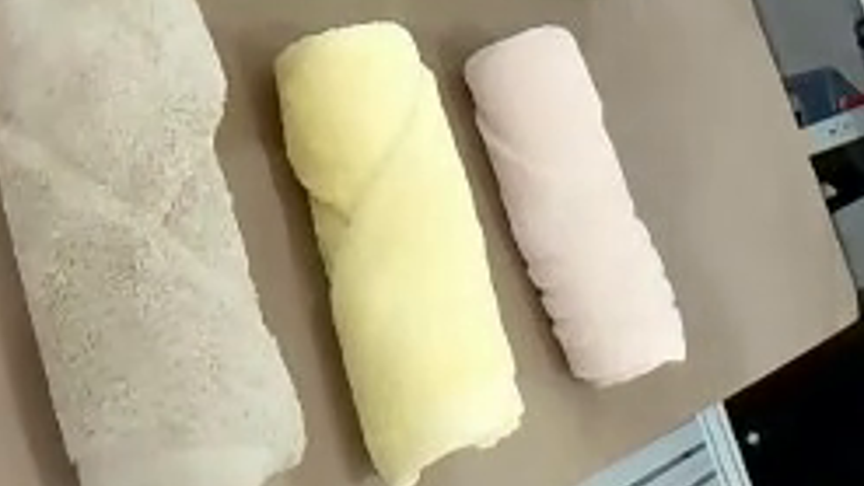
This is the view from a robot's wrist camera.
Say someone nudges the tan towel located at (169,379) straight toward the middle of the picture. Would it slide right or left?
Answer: Right
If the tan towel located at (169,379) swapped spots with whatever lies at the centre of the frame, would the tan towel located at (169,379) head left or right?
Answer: Right
